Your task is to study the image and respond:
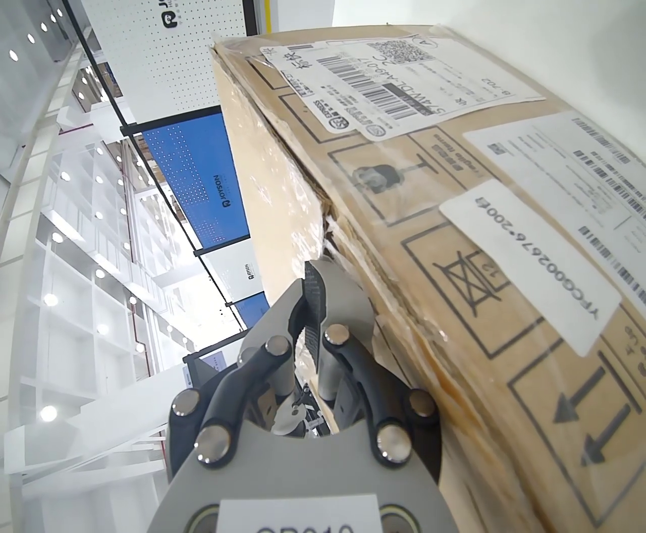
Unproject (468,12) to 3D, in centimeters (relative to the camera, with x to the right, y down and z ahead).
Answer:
(10.3, -16.6, 14.1)

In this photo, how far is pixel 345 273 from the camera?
0.103 metres

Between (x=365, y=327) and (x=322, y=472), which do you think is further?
(x=365, y=327)

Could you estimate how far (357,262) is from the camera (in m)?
0.100

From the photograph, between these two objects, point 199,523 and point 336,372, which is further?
point 336,372

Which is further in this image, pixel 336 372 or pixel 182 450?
pixel 336 372

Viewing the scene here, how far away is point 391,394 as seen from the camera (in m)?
0.070

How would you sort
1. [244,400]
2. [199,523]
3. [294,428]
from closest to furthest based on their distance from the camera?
1. [199,523]
2. [244,400]
3. [294,428]

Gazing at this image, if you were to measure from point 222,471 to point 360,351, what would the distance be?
1.88 inches

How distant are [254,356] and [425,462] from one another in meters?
0.057

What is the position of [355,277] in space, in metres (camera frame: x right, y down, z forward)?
(0.017, 0.006, 0.100)

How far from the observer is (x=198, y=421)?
0.067 meters

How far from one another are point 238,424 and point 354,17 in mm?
331

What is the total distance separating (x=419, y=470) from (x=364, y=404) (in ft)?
0.065

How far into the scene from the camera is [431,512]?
0.050 meters

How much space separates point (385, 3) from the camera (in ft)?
0.601

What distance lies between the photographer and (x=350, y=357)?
3.08 inches

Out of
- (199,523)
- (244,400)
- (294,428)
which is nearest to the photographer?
(199,523)

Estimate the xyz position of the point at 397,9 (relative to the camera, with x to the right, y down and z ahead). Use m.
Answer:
(0.069, -0.206, 0.178)

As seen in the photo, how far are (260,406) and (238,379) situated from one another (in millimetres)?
13

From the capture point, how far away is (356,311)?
93 millimetres

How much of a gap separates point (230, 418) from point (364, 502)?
3.7 cm

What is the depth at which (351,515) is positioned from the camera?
0.160 feet
